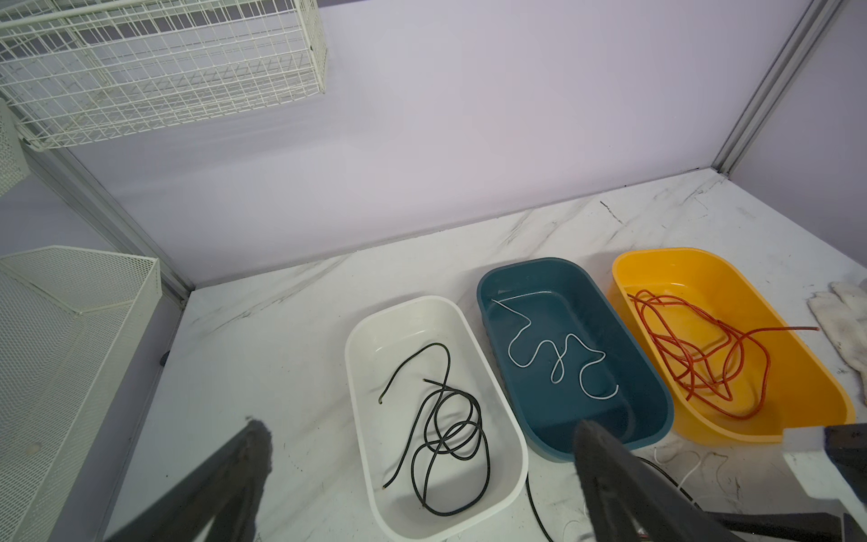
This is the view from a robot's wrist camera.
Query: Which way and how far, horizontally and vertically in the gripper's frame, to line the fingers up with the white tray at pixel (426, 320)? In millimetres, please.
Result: right 5 mm, down 184 mm
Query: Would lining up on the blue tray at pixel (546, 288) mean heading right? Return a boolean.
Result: true
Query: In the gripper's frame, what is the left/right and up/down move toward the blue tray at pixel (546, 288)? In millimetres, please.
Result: right 199 mm, down 161 mm
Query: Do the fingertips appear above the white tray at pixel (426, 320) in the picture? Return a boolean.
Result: false
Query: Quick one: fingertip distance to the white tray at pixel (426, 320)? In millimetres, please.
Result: ~362 mm
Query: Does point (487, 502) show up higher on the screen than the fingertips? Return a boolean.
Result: false
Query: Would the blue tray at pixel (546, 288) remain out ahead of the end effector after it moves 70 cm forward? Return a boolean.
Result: false
